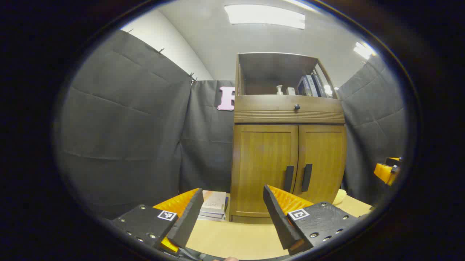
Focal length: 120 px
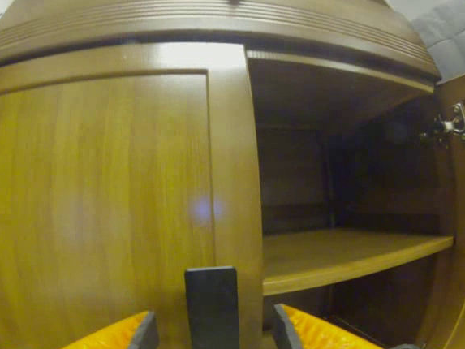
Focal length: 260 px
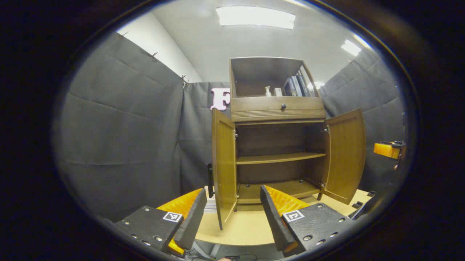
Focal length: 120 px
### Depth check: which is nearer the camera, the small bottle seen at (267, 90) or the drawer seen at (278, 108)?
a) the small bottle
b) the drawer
b

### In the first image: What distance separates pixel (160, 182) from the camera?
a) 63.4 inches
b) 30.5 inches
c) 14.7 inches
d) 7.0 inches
b

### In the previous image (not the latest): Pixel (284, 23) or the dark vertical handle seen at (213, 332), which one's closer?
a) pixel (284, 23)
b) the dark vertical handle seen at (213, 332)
b

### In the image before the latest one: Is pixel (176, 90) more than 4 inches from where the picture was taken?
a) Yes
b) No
a

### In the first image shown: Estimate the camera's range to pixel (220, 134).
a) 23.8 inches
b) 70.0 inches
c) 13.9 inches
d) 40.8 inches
d

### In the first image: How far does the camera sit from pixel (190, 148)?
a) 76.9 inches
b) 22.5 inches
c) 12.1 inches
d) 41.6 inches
d

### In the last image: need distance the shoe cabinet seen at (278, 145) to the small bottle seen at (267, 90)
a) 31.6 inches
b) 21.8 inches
b

